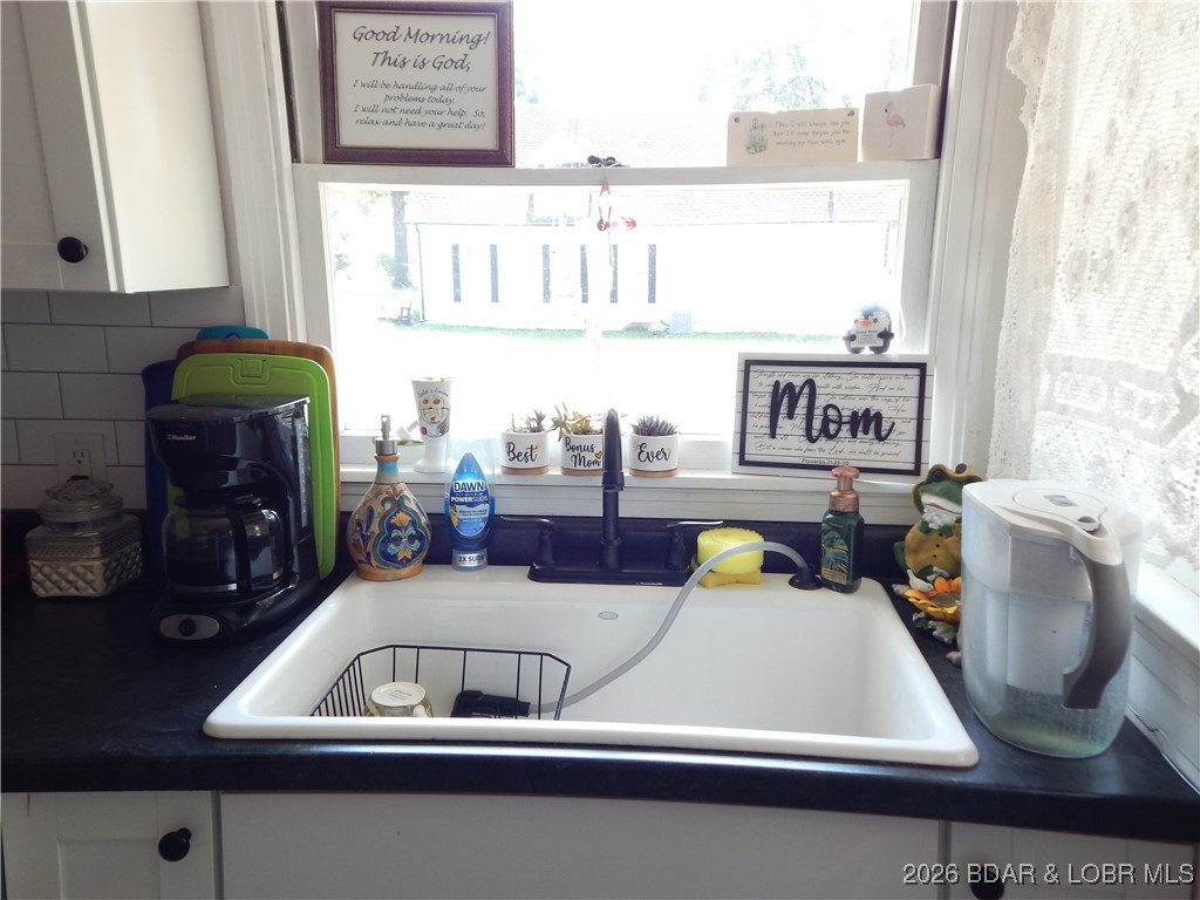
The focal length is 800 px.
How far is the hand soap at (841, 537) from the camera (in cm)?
122.8
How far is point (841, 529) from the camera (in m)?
1.203
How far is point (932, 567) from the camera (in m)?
1.046
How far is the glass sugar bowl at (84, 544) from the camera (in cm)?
131.8
